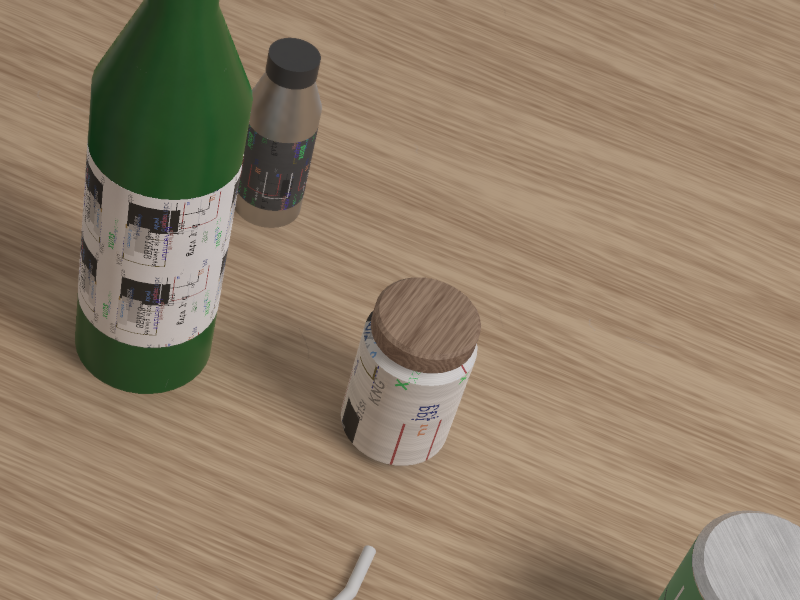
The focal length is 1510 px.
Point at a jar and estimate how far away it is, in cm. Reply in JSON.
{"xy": [410, 371], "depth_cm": 76.6}
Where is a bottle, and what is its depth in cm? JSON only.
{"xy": [280, 135], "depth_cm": 87.1}
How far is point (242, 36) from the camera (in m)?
1.045
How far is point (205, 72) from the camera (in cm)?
67.9
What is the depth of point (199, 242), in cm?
74.6
